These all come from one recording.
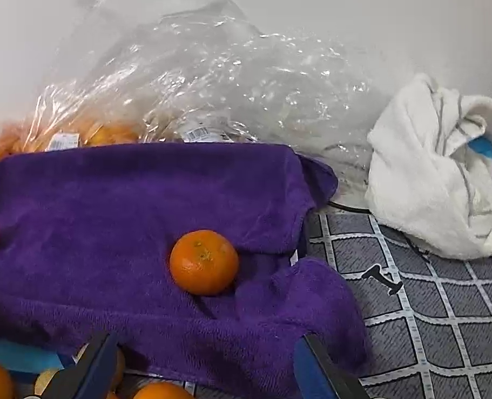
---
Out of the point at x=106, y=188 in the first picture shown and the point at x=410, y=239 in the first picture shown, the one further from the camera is the point at x=106, y=188 in the first picture shown.
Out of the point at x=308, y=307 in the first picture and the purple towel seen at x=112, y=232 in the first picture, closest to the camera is the point at x=308, y=307 in the first picture.
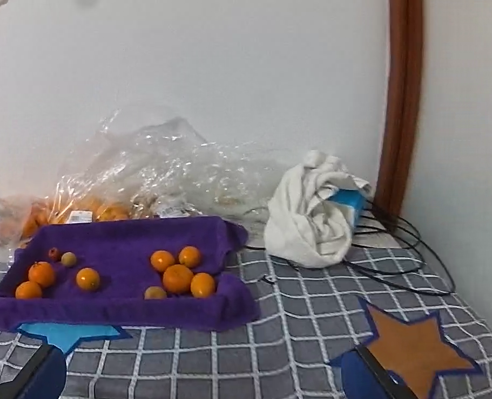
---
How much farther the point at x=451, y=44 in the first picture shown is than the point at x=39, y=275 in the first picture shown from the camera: 16.4 centimeters.
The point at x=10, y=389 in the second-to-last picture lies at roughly 12.4 centimeters from the camera.
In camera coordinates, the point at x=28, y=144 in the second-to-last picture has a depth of 38.6 centimeters.
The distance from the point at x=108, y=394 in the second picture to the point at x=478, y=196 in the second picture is 58.6 centimeters.
